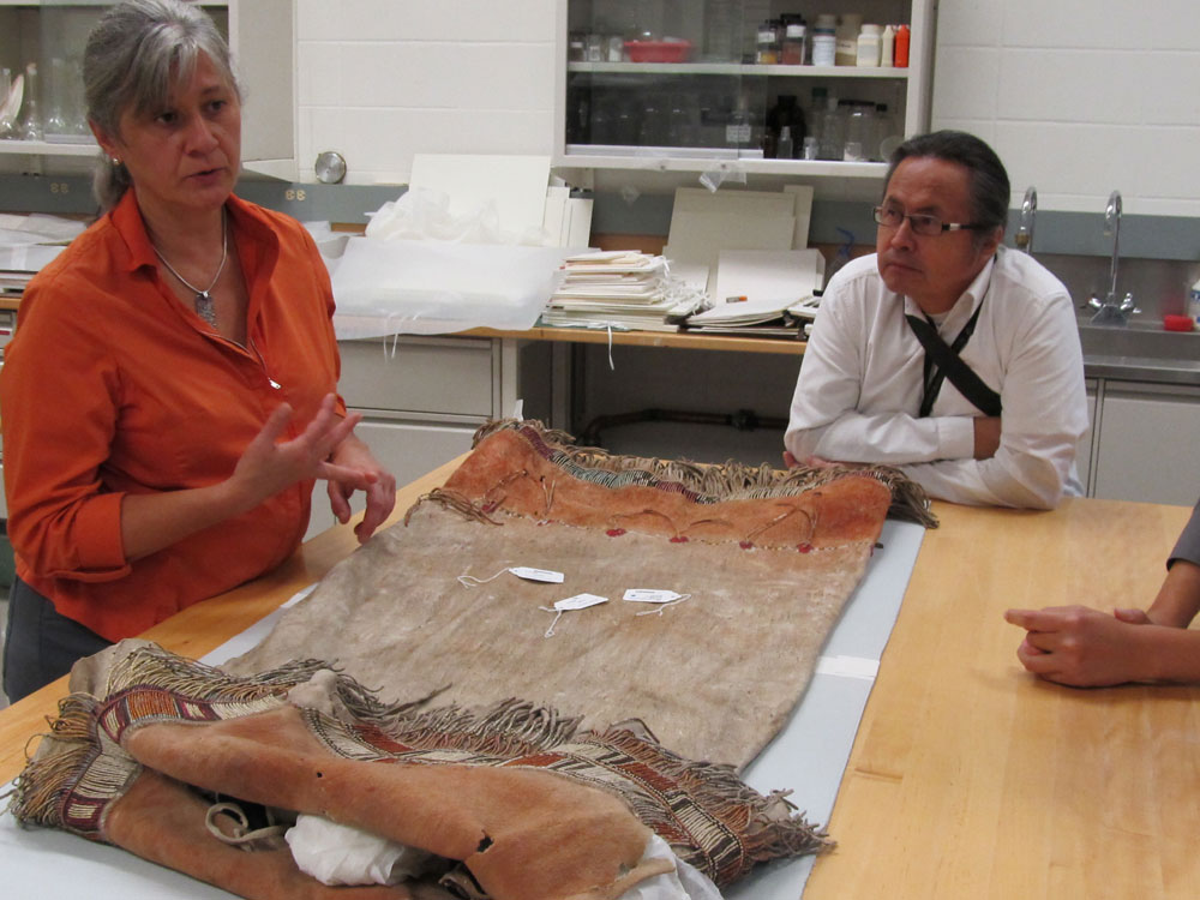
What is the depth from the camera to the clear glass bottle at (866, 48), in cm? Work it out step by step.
Edges: (870, 24), (867, 67)
Real size across the line of sight ~ 12.0 cm
Size in pixels = sqrt((870 - 867)**2 + (67 - 24)**2) = 43 px
Focal length ~ 1210 px
Distance from the camera = focal length * real size / size in pixels = 1210 * 12.0 / 43 = 337.7 cm
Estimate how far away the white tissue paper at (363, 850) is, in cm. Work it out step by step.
Edges: (285, 832), (419, 876)
Real size across the line of sight ~ 9.7 cm
Size in pixels = sqrt((419 - 285)**2 + (876 - 832)**2) = 141 px
Distance from the camera = focal length * real size / size in pixels = 1210 * 9.7 / 141 = 83.2 cm
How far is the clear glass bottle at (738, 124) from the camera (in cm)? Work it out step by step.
Edges: (738, 94), (738, 149)
Real size across the line of sight ~ 16.0 cm
Size in pixels = 149 - 94 = 55 px
Distance from the camera = focal length * real size / size in pixels = 1210 * 16.0 / 55 = 352.0 cm
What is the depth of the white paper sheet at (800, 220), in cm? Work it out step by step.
Edges: (798, 184), (798, 249)
Real size across the line of sight ~ 19.8 cm
Size in pixels = 249 - 184 = 65 px
Distance from the camera = focal length * real size / size in pixels = 1210 * 19.8 / 65 = 368.6 cm
